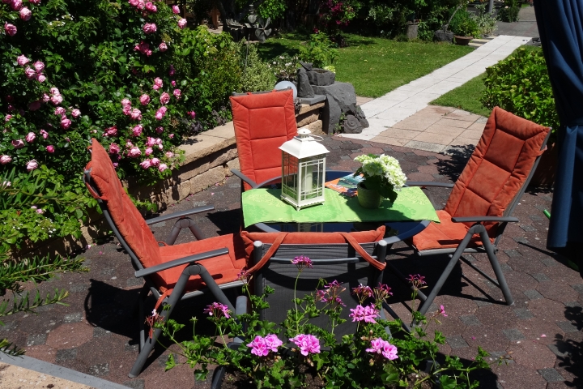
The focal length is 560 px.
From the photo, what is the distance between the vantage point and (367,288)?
8.57 feet

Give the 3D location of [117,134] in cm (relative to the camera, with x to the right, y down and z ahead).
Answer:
(-156, -54, 508)

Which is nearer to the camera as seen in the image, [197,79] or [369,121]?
[197,79]

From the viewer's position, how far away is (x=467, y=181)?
171 inches

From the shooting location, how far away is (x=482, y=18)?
17922 millimetres

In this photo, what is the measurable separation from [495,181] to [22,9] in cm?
372

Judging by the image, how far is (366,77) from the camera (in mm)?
11594

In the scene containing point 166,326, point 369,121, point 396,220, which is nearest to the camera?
point 166,326

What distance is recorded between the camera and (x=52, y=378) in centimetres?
298

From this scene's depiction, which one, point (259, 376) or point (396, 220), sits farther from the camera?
point (396, 220)

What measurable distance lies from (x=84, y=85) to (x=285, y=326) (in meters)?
3.27

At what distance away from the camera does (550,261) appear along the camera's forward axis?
182 inches

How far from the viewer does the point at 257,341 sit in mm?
2186

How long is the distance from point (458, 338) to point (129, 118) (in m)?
3.33

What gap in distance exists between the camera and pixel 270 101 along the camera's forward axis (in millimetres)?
4949

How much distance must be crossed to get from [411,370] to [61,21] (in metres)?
3.88

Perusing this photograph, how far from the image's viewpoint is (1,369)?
303cm

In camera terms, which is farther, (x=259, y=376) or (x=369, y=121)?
(x=369, y=121)

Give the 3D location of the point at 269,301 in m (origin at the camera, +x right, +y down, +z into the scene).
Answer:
(-0.11, 0.53, 2.80)

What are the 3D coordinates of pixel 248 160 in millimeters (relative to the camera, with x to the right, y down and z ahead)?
(-370, -299, 4906)

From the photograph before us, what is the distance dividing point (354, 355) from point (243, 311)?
73cm

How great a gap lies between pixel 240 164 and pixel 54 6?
1.95 metres

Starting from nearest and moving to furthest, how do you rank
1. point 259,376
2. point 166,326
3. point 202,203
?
point 259,376 < point 166,326 < point 202,203
